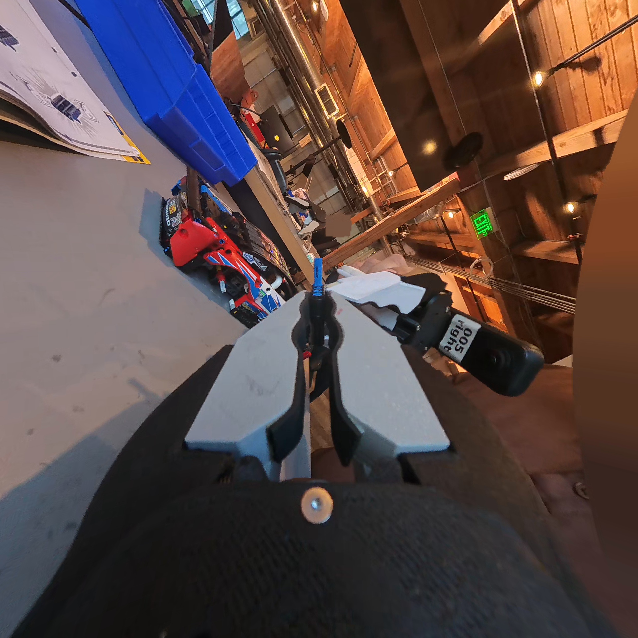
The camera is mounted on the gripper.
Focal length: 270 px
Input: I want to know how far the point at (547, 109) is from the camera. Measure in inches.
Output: 107.7 inches.
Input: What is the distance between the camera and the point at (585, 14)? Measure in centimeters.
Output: Roughly 209.8 centimeters.
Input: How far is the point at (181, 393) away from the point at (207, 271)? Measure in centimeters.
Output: Approximately 24.8 centimeters.
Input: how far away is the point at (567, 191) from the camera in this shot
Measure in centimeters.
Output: Roughly 298.9 centimeters from the viewpoint.
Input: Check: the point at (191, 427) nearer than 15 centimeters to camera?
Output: Yes.
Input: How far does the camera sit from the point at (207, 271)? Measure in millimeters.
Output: 297 millimeters from the camera.
